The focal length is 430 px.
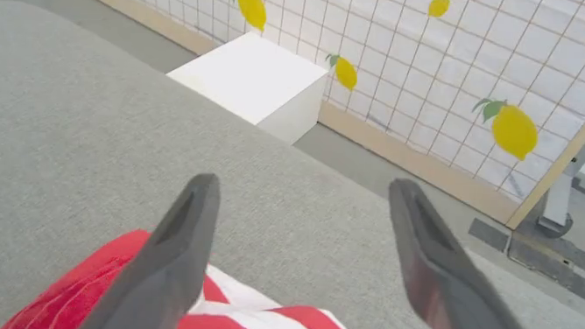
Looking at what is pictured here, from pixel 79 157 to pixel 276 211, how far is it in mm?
168

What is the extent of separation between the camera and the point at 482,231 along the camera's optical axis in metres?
0.847

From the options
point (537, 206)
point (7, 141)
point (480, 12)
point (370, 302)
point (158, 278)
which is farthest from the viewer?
point (537, 206)

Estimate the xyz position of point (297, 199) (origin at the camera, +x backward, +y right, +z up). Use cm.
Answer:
(-36.5, 0.4, -3.0)

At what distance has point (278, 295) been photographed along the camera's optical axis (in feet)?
0.962

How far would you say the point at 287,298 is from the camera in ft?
0.961

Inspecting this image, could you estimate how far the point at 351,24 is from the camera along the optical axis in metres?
0.825

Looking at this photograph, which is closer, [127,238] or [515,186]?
[127,238]

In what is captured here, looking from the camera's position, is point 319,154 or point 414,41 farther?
point 319,154

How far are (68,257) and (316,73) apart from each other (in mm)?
700

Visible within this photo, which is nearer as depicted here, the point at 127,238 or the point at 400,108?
the point at 127,238

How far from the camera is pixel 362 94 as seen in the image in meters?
0.904

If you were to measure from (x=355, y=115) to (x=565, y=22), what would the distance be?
1.393ft

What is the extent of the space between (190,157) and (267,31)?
650 millimetres

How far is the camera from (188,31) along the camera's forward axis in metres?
1.109

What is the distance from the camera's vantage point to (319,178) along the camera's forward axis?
0.395m

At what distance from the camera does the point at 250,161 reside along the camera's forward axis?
0.391 metres

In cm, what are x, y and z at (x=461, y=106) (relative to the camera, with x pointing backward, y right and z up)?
(-78.8, 31.0, 10.6)

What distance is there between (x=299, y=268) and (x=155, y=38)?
3.355 feet

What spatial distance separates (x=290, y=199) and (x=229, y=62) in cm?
59.6

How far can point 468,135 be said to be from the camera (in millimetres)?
814

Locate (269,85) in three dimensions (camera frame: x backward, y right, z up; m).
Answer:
(-0.849, -0.045, 0.157)

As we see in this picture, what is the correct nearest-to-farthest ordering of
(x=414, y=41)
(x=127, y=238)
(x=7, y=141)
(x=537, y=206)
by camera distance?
1. (x=127, y=238)
2. (x=7, y=141)
3. (x=414, y=41)
4. (x=537, y=206)
